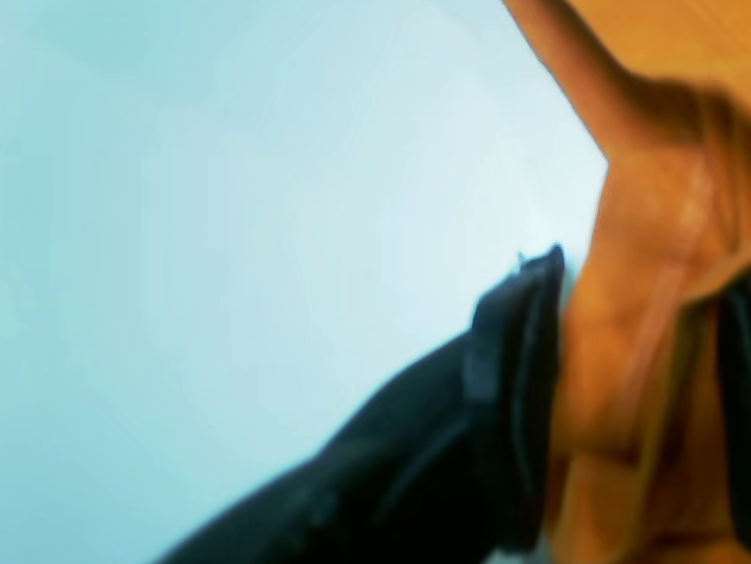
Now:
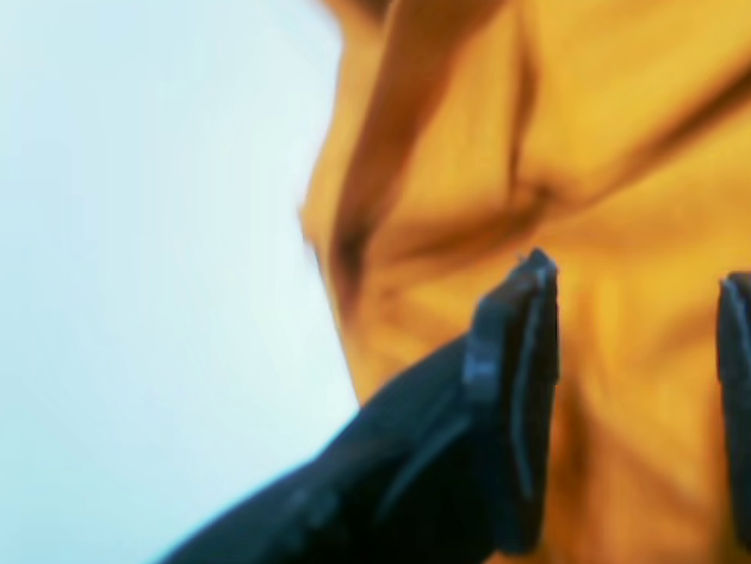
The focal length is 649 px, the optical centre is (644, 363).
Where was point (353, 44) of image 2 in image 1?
[615, 151]
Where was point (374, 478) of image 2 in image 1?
on the gripper
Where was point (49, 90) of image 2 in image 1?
[219, 169]
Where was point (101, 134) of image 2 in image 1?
[283, 236]
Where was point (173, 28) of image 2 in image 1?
[374, 96]
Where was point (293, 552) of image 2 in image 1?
on the gripper
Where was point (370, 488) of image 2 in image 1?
on the gripper
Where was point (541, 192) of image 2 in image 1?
out of view
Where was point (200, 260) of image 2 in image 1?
hidden
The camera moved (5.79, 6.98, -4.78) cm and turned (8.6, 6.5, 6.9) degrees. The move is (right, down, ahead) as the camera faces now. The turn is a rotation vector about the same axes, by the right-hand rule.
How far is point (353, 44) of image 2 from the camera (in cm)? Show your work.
Same point in image 1: (615, 151)
Lens distortion: small
Corrected for the turn = (615, 151) rotated by (-8.6, -6.5, -6.9) degrees = (524, 262)
Shift in y = 262 - 44 = 218 px
Pixels from centre = 262 - 363 = -101 px
Depth = (focal length * move down - pixels from centre * move ahead) / shift = (649 * 6.98 - (-101) * (-4.78)) / 218 = (4530.02 - 482.78) / 218 = 4047.24 / 218 = 18.6 cm
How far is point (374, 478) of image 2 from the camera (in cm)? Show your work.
Same point in image 1: it moves with the camera, so can't triangulate
Depth ≈ 6.9 cm
